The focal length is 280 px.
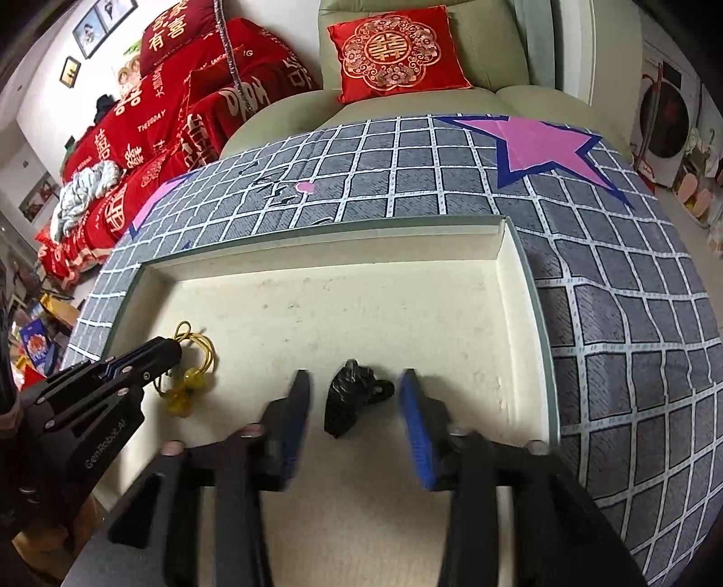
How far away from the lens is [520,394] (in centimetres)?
10.7

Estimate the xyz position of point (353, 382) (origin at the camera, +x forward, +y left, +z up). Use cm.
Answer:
(11.6, 0.0, -3.1)

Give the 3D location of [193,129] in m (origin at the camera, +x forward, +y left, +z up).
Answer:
(0.618, 0.498, 0.554)

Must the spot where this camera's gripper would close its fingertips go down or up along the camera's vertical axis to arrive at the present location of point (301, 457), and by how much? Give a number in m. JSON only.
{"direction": "down", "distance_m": 0.036}

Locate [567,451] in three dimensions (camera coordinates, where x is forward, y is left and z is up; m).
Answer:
(0.091, -0.102, -0.069)

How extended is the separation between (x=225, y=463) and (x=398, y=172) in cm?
23.8

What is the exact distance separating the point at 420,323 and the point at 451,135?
0.228 meters

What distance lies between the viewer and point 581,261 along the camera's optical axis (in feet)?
0.449

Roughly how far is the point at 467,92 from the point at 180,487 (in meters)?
0.882

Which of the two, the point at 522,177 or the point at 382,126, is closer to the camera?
the point at 522,177

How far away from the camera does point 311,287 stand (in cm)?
17.2

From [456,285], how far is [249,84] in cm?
106.9

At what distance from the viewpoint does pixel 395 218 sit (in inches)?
5.75

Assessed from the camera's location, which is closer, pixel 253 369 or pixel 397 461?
pixel 397 461

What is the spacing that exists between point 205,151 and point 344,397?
0.923m

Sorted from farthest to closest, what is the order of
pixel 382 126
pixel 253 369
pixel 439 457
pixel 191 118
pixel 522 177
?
1. pixel 191 118
2. pixel 382 126
3. pixel 522 177
4. pixel 253 369
5. pixel 439 457

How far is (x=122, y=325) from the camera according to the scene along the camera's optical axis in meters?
0.176

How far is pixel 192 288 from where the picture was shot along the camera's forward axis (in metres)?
0.203

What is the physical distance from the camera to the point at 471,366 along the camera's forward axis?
0.414 feet

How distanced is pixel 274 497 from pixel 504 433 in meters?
0.115

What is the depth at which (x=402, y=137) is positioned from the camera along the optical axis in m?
0.256

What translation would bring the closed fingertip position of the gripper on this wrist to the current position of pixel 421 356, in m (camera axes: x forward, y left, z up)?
(0.006, -0.032, 0.013)

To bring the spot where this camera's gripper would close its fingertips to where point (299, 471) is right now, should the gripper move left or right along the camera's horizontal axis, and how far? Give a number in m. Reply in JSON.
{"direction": "left", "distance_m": 0.027}

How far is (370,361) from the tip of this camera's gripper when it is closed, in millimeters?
16

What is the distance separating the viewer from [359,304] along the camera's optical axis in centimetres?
15.8

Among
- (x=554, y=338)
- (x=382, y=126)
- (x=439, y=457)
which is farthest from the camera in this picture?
(x=382, y=126)

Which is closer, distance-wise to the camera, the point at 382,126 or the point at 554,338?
the point at 554,338
